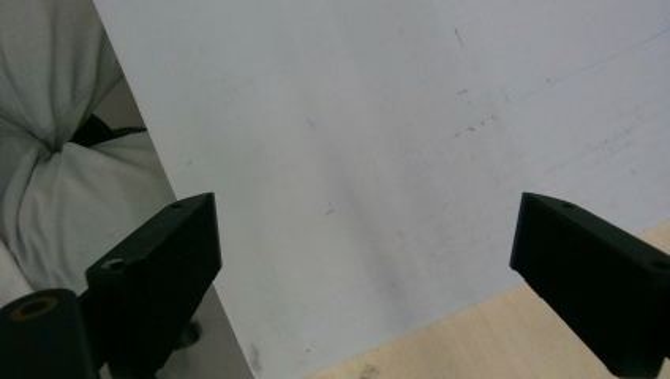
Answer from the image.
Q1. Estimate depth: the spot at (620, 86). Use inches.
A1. That's 9.7 in.

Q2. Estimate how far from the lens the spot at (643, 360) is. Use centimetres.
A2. It's roughly 6.4 cm from the lens.

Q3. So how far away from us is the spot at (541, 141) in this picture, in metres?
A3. I'd estimate 0.247 m.

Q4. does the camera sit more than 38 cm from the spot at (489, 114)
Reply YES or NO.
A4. NO

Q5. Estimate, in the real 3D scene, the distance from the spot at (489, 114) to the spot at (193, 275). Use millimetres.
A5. Just about 233 mm.

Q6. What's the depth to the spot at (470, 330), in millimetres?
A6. Roughly 263 mm.

